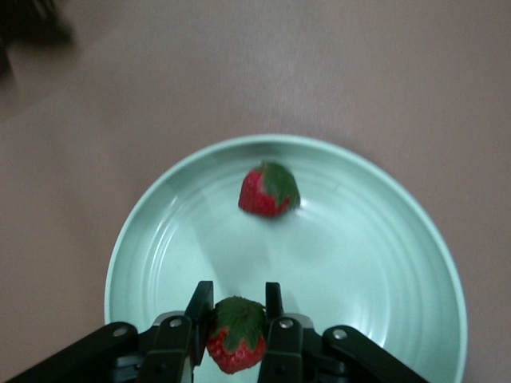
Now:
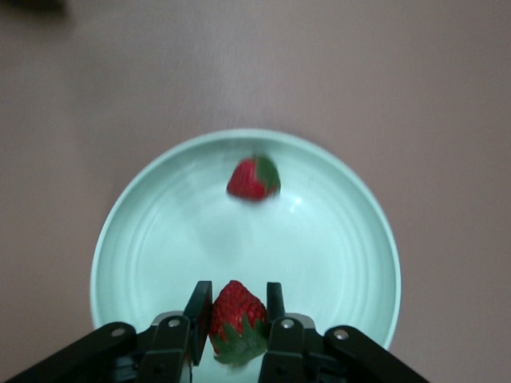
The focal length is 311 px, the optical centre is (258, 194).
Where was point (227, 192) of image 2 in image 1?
[239, 206]
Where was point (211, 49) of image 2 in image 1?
[212, 51]
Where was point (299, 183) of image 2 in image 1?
[323, 191]
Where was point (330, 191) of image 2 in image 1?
[362, 197]
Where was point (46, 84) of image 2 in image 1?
[61, 115]
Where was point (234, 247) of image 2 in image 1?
[254, 270]
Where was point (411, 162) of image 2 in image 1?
[472, 149]
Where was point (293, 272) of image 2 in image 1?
[326, 297]
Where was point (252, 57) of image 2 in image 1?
[258, 50]
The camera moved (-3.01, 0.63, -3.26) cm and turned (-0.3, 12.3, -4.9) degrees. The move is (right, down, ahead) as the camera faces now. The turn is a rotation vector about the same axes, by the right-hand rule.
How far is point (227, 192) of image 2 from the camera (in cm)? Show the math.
Same point in image 1: (239, 206)
Lens distortion: small
Corrected for the turn = (239, 206) rotated by (0.3, -12.3, 4.9) degrees = (169, 200)
Shift in x = 169 - 227 = -58 px
Pixels from centre = 169 - 258 = -89 px
Depth = (focal length * move right - pixels from centre * move ahead) / shift = (311 * (-3.01) - (-89) * (-3.26)) / (-58) = (-936.11 - 290.14) / (-58) = -1226.25 / (-58) = 21.1 cm
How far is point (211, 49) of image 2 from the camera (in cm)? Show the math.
Same point in image 1: (212, 51)
Lens distortion: small
Corrected for the turn = (212, 51) rotated by (0.3, -12.3, 4.9) degrees = (154, 35)
Shift in x = 154 - 211 = -57 px
Pixels from centre = 154 - 258 = -104 px
Depth = (focal length * move right - pixels from centre * move ahead) / shift = (311 * (-3.01) - (-104) * (-3.26)) / (-57) = (-936.11 - 339.04) / (-57) = -1275.15 / (-57) = 22.4 cm
